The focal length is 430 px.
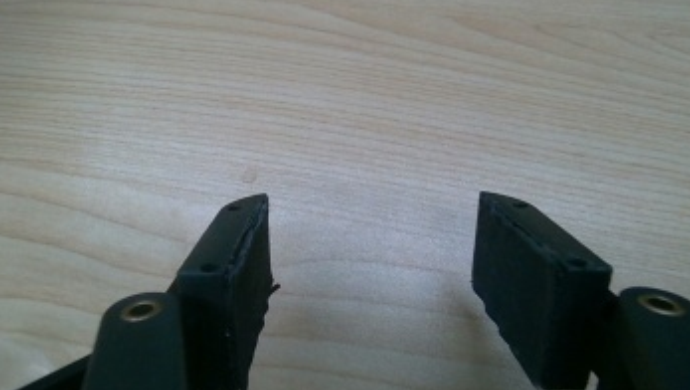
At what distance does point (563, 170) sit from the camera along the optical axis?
0.134 meters

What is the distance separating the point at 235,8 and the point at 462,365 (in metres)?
0.162

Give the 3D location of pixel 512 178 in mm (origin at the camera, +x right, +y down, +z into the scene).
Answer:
(51, -5, 134)

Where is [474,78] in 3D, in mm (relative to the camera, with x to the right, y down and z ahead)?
(46, -42, 155)

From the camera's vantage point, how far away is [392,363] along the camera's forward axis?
0.109 metres

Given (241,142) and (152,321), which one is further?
(241,142)

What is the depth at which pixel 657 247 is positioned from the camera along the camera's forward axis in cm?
12.0

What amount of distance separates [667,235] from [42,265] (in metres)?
0.181

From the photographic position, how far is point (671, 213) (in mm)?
125

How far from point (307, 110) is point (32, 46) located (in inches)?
4.93

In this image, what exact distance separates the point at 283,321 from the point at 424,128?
7.7cm

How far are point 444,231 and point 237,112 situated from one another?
0.272ft

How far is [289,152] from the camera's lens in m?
0.144

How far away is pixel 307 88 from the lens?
0.517 ft

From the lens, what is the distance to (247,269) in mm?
75

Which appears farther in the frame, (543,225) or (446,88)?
(446,88)

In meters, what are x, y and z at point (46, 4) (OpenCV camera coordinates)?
(-0.135, -0.086, 0.192)

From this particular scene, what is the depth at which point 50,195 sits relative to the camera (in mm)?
140

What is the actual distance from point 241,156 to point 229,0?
3.30 inches

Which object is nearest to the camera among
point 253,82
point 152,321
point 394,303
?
point 152,321

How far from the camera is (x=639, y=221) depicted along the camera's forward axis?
124mm

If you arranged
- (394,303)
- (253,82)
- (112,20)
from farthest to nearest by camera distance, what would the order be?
(112,20)
(253,82)
(394,303)

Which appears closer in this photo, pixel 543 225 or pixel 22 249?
pixel 543 225
